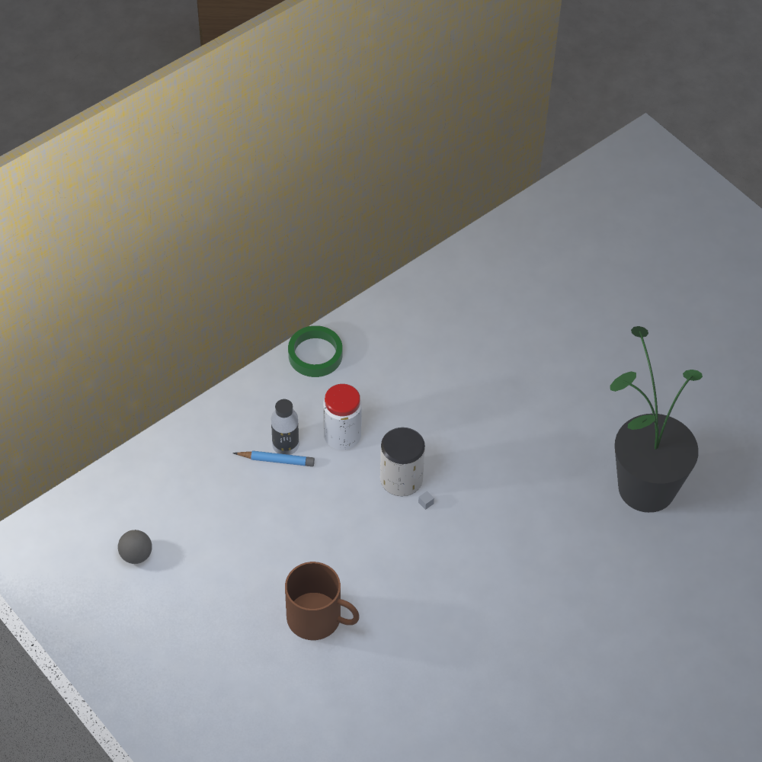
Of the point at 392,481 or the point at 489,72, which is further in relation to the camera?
the point at 489,72

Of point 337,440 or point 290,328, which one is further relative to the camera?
point 290,328

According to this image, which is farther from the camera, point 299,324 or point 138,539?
point 299,324

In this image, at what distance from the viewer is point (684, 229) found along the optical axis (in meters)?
3.62

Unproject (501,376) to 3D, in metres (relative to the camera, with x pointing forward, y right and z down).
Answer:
(3.411, 0.217, -0.009)

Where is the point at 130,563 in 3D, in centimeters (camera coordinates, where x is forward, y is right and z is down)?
(315.7, -41.5, 30.3)

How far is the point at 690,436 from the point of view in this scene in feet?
10.47

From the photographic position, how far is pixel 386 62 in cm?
357.7

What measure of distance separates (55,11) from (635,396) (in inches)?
95.40

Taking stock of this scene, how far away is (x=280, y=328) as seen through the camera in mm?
3966

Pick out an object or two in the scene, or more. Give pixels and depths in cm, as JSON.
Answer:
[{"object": "block", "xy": [426, 500], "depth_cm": 323.5}, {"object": "jar", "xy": [342, 417], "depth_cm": 323.0}]

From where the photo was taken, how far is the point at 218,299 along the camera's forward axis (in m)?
3.74

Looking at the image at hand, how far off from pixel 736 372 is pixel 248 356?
1.06 metres

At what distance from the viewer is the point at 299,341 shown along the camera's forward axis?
3.44m

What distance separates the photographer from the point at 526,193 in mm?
3662

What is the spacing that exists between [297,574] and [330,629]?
0.10 metres

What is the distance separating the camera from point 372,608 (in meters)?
3.13

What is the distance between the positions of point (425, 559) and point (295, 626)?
259 mm
